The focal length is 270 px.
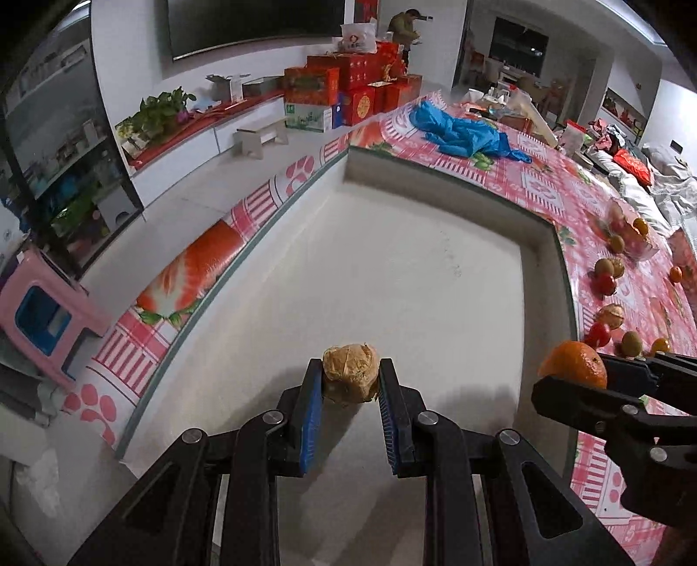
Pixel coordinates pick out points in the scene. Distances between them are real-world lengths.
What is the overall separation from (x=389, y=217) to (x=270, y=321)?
13.1 cm

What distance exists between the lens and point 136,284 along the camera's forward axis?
846mm

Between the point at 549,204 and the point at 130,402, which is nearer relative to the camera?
the point at 130,402

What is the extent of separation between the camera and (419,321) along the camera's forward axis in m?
0.164

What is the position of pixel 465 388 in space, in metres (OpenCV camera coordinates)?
(0.067, 0.053, 0.141)

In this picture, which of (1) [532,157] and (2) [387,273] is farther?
(1) [532,157]

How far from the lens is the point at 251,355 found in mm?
146

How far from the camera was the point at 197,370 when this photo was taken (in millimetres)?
124

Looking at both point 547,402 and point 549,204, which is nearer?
point 547,402

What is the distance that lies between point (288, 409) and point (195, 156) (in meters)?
1.579

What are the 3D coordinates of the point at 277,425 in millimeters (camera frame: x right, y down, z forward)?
(-23, 40, 75)

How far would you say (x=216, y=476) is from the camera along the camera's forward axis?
61mm

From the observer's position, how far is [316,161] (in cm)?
22.1

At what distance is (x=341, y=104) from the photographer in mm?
1573

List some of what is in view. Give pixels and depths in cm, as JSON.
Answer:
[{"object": "papery husk fruit", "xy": [350, 375], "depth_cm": 10.5}, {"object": "white tray", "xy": [436, 279], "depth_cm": 18.5}]

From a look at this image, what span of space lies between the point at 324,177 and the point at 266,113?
5.697 ft

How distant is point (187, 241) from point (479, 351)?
1.173 meters

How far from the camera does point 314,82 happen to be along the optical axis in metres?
1.320
